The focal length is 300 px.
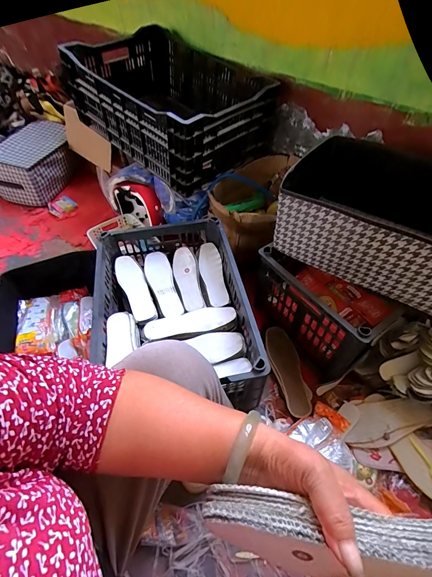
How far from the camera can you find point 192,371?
1.236 ft

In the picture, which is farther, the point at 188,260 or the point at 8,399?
the point at 188,260

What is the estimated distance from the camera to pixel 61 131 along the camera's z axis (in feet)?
5.208

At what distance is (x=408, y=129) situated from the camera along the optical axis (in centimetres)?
79.0

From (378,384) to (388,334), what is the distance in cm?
12.9

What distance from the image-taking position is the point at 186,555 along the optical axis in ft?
2.006

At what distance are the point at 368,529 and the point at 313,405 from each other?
60.0 cm

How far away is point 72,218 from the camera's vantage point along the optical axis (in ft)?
4.475

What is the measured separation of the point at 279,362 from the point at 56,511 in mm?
700

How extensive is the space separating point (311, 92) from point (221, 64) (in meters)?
0.357

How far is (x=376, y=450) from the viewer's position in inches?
27.32

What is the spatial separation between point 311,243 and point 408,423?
1.590ft

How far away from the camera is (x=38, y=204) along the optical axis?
145.8 centimetres

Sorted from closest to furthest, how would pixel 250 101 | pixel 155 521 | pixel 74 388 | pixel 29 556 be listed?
pixel 29 556
pixel 74 388
pixel 155 521
pixel 250 101

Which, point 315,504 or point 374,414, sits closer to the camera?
point 315,504

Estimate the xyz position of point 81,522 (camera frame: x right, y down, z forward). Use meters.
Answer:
(-0.111, 0.193, 0.248)

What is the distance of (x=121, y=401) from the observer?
29.6 centimetres

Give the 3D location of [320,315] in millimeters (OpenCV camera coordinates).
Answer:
(251, 65, 721)

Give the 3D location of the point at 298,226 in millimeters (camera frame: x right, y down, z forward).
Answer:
(188, -141, 678)

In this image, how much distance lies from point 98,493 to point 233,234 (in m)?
0.730

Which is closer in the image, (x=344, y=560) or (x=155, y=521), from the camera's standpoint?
(x=344, y=560)

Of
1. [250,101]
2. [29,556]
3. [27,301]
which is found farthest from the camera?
[27,301]

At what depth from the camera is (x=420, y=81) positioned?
2.403ft
